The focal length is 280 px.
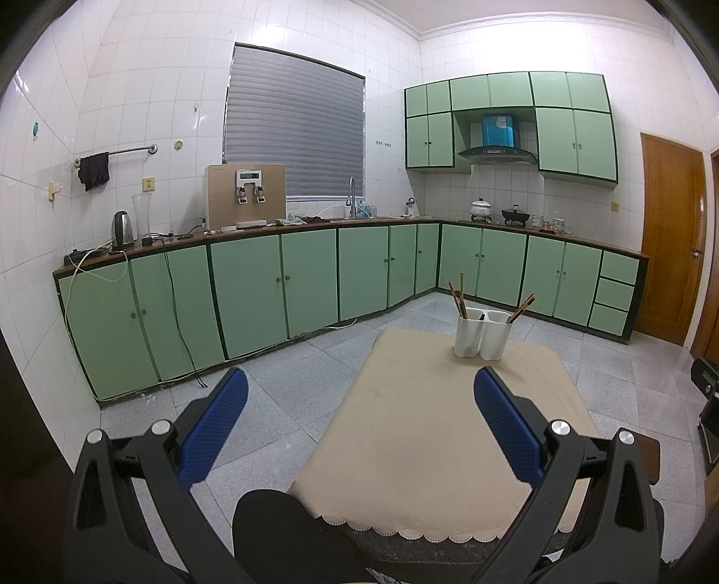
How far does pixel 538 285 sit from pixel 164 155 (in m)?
3.14

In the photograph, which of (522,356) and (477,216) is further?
(477,216)

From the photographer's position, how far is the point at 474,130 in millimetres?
2627

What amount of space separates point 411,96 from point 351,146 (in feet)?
3.91

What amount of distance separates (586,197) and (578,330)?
1.34m

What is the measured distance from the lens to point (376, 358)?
2.404ft

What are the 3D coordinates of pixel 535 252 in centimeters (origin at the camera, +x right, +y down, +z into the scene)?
(155.9, -37.3, 209.4)

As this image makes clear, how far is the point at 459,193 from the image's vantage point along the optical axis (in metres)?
3.02

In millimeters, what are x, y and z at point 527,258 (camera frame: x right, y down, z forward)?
(1508, -330, 2163)

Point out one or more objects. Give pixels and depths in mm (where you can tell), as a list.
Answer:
- beige tablecloth [405, 449]: 428 mm
- white two-cup holder [482, 335]: 686 mm
- dark knee [279, 530]

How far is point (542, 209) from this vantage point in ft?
7.74

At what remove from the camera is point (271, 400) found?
4.117 ft

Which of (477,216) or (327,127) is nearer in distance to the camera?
(327,127)

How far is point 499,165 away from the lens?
8.463ft

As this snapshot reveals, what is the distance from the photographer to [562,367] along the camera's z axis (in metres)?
0.63

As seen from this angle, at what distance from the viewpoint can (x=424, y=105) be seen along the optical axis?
2.57 metres

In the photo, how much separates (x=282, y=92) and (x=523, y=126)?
96.14 inches

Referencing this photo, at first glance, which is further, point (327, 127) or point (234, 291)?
point (327, 127)
